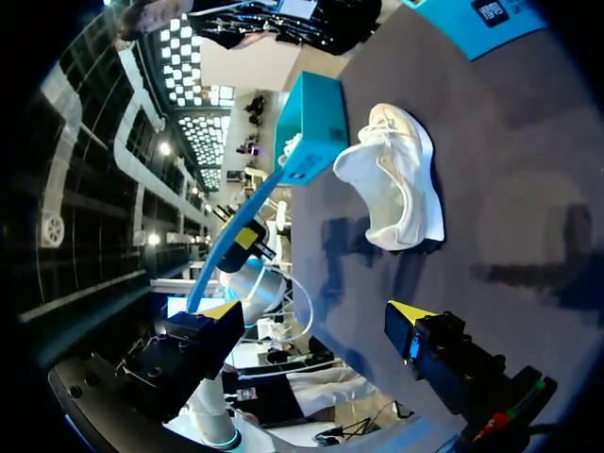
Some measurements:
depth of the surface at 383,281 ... 400 mm
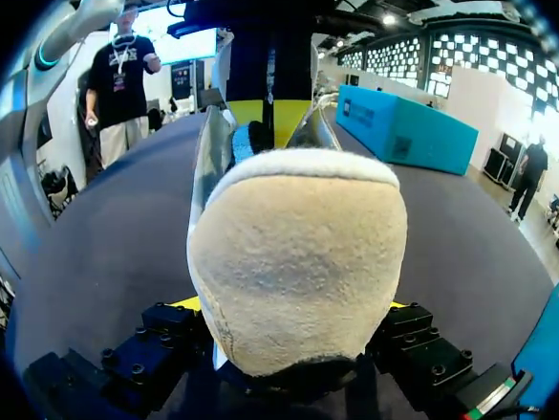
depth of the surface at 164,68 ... 2816 mm
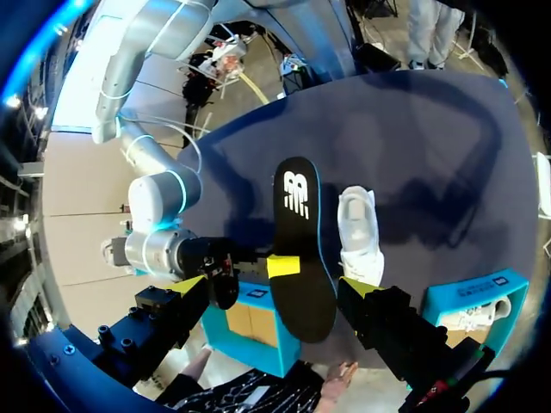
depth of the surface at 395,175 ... 387 mm
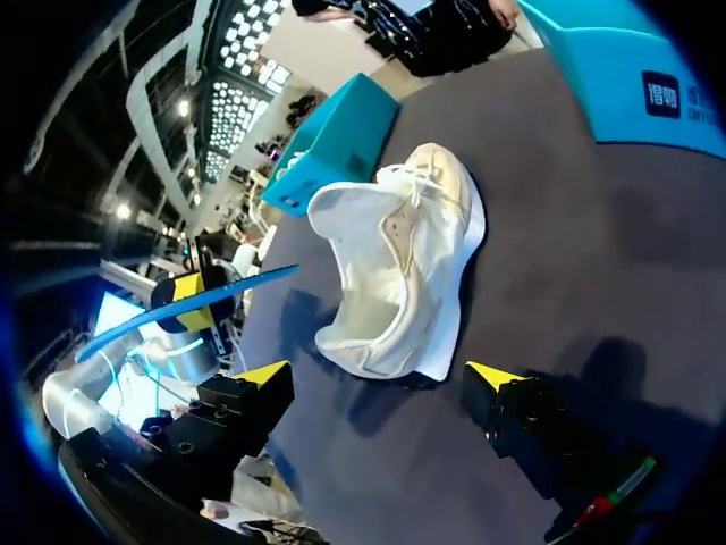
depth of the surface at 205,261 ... 210 mm
